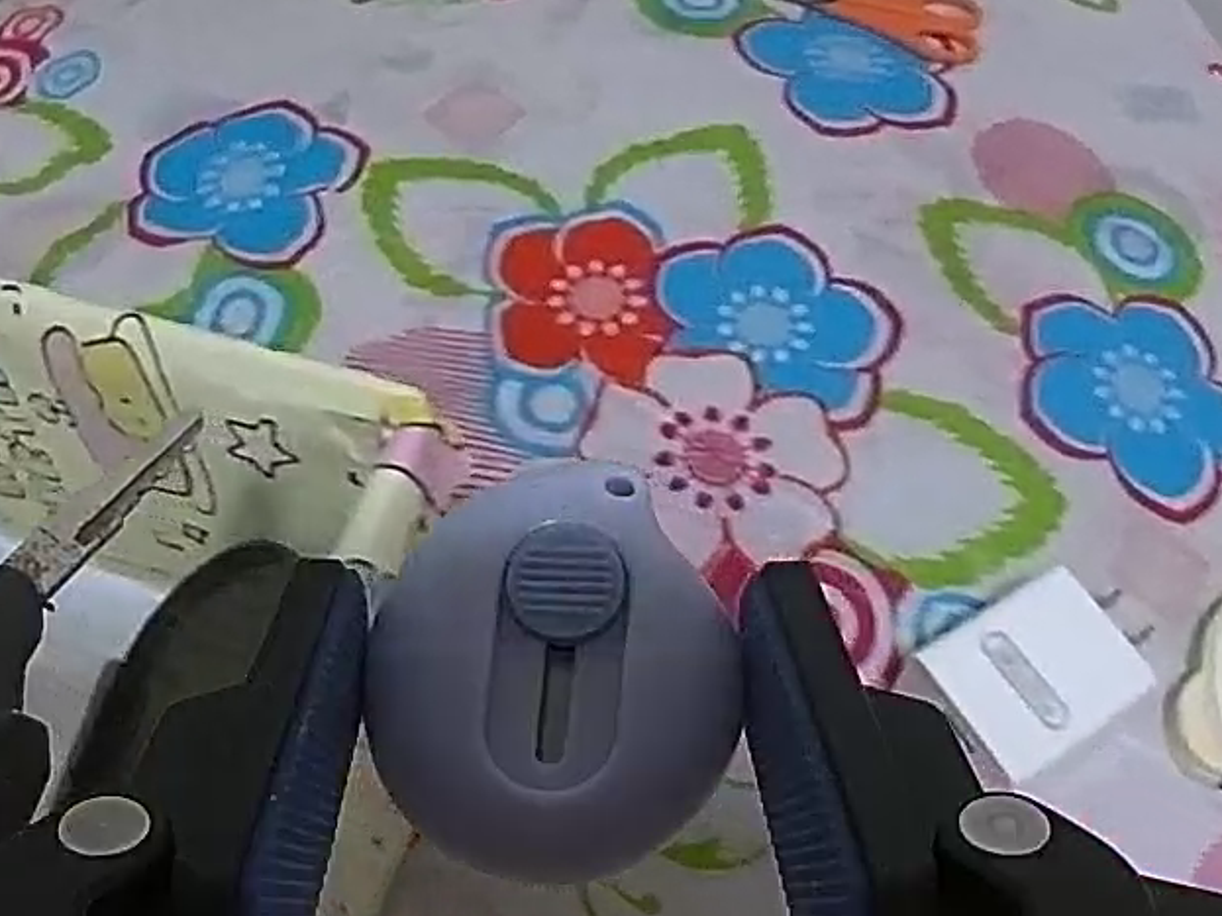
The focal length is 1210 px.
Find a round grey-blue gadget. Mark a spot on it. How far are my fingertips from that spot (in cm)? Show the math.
Where the fingertips would meet: pixel (558, 625), depth: about 12.9 cm
Round grey-blue gadget: pixel (554, 669), depth: about 11.4 cm
Forward = object depth - fingertip depth = 11.4 - 12.9 = -1.5 cm
Right of the fingertips: about -0.1 cm
Down from the fingertips: about 0.0 cm
Distance = sqrt(forward^2 + right^2 + down^2) = sqrt((-1.5)^2 + (-0.1)^2 + 0.0^2) = 1.5 cm
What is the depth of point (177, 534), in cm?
23.9
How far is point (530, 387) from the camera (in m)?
0.325
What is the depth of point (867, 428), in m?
0.314
